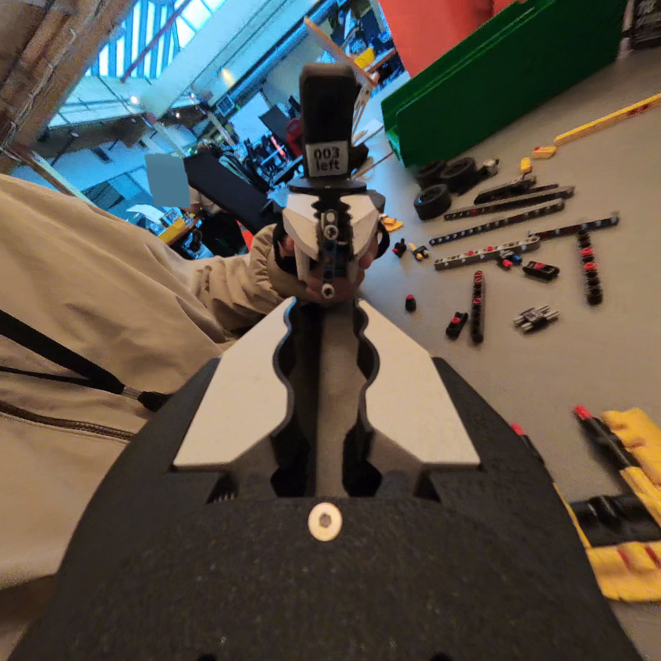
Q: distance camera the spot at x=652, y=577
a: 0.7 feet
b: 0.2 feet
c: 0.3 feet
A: c
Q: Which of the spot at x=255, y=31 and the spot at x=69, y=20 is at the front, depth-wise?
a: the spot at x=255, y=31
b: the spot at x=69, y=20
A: b
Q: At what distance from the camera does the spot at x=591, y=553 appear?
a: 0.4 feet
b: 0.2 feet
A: a
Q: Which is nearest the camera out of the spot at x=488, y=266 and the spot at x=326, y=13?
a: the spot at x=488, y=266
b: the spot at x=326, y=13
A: a
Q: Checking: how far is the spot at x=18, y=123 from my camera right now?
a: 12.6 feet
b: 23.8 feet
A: a
